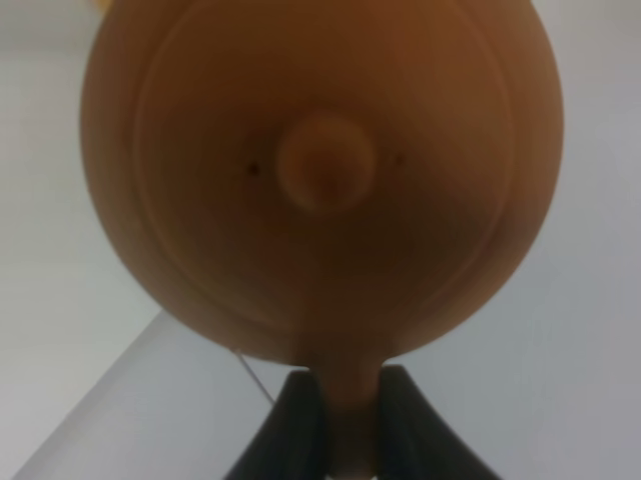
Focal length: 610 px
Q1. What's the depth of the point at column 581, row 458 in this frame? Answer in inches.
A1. 16.6 inches

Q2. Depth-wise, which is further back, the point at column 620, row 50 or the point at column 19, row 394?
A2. The point at column 19, row 394

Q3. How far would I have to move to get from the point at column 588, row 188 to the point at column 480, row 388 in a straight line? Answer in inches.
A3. 6.1 inches

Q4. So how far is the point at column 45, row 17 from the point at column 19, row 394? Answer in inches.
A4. 12.2 inches

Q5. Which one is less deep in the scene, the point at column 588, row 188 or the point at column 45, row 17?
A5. The point at column 45, row 17

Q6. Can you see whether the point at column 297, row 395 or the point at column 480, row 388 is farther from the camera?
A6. The point at column 480, row 388

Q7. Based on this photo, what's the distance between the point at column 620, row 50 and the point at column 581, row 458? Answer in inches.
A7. 10.5 inches

